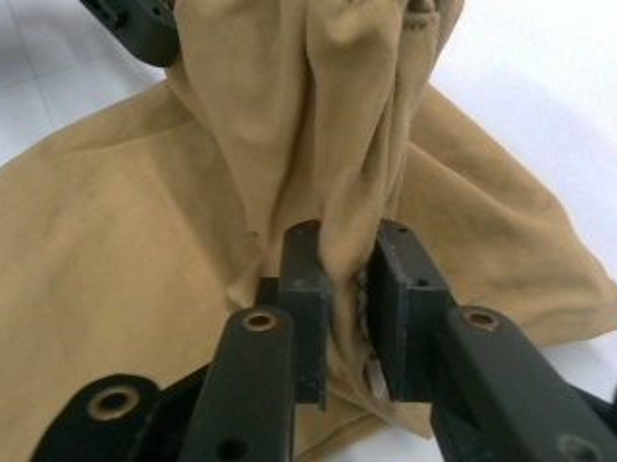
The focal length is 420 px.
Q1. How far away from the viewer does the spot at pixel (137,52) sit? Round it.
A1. 15 cm.

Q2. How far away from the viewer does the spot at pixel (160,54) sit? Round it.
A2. 15 cm.

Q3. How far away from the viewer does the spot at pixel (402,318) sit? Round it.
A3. 8 cm.

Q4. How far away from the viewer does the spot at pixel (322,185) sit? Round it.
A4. 9 cm.

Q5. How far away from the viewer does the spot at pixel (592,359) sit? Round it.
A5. 14 cm.

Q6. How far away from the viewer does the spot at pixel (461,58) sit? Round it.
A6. 22 cm.

